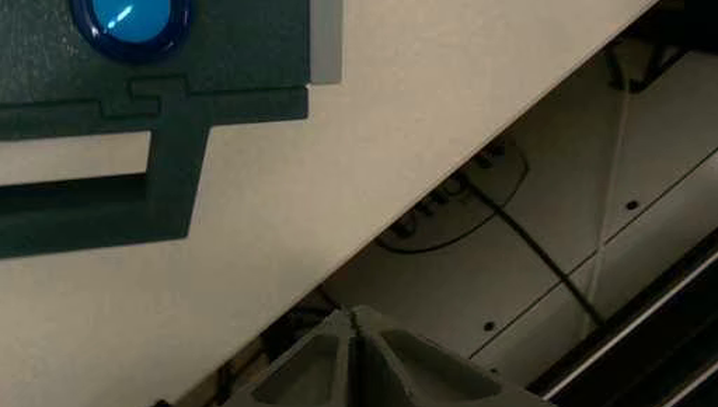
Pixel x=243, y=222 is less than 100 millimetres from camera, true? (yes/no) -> no
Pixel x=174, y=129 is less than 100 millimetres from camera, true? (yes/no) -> no
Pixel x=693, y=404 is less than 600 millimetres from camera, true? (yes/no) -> yes
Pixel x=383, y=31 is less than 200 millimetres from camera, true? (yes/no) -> no
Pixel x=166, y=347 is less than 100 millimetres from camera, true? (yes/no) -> no
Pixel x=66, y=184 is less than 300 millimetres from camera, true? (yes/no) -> yes
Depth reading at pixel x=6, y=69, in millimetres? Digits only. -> 160
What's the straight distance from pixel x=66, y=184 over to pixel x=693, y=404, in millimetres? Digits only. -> 331
